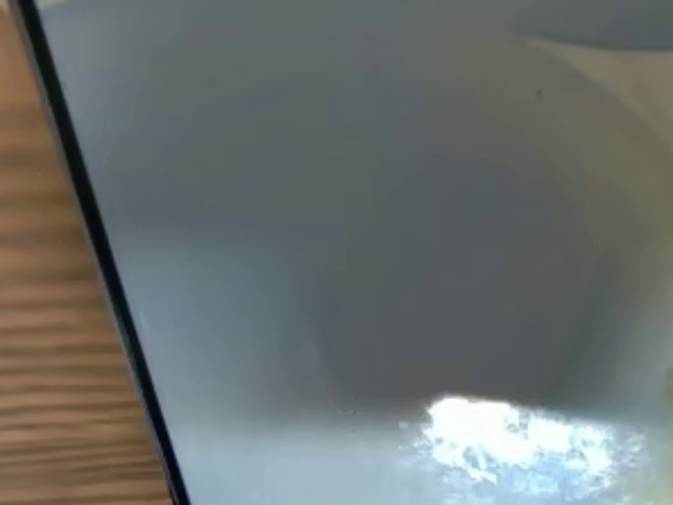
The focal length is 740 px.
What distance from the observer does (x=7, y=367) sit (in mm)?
126

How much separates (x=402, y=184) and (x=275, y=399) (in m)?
0.030

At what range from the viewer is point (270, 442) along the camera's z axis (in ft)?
0.288

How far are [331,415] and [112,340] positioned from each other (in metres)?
0.048

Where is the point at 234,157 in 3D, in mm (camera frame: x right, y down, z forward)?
(-9, -9, 75)

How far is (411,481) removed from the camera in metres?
0.085

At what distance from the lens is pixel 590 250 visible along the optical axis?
0.067 meters

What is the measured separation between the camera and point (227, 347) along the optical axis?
84 mm

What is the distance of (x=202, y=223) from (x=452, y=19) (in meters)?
0.033

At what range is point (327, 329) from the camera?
0.080 metres

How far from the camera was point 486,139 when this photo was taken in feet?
0.216

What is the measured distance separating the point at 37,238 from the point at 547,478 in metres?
0.078

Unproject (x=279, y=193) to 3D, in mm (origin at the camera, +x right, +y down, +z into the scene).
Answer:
(-5, -6, 75)

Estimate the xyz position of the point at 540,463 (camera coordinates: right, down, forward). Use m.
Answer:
(0.023, 0.024, 0.079)

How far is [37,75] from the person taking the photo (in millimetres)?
101

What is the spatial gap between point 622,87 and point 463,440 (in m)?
0.042

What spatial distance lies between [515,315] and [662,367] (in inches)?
0.64

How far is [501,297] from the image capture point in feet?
0.237
